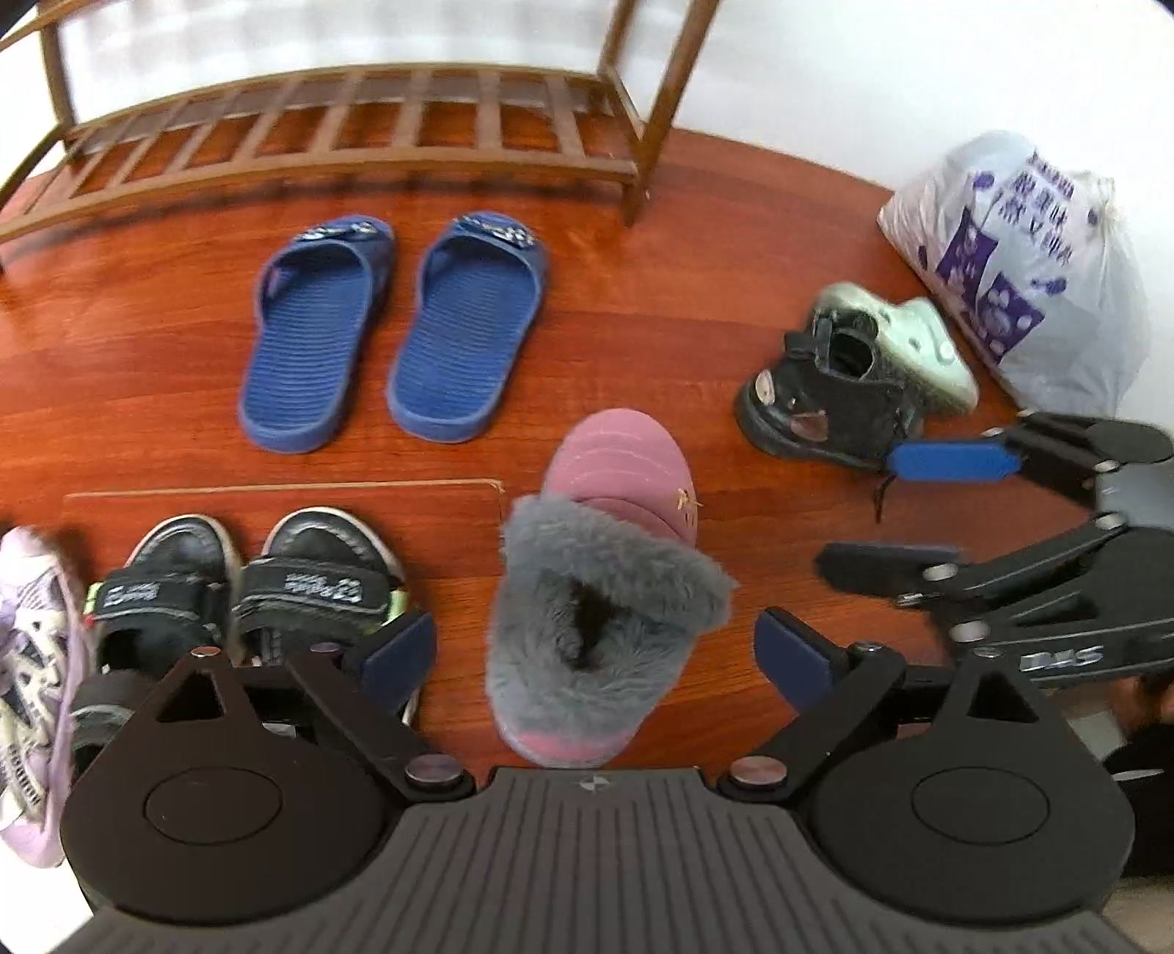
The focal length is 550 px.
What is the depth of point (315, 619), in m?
0.195
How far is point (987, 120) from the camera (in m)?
0.537
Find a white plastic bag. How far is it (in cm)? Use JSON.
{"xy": [1028, 257], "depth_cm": 36.5}
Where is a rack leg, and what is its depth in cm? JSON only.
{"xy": [639, 184], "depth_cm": 40.8}
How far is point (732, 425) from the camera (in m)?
0.367
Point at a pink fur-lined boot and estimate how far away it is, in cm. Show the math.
Position in the image: (610, 588)
Endpoints: (504, 521), (685, 665)
Apparent size = √((685 - 504)² + (665 - 521)²) = 231 px
Physical size ≈ 8.5 cm
Distance = focal length × physical size / apparent size = 550 × 8.5 / 231 = 20.2 cm
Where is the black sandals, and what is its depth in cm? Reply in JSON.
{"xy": [243, 588], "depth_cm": 19.5}
